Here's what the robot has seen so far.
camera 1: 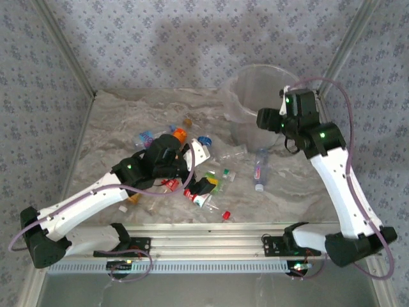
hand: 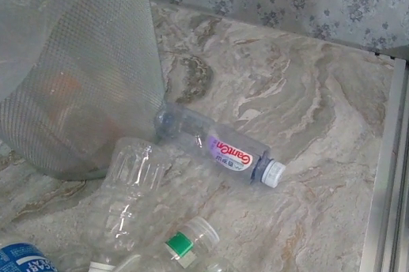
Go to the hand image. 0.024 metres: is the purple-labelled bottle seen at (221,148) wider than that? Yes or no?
Yes
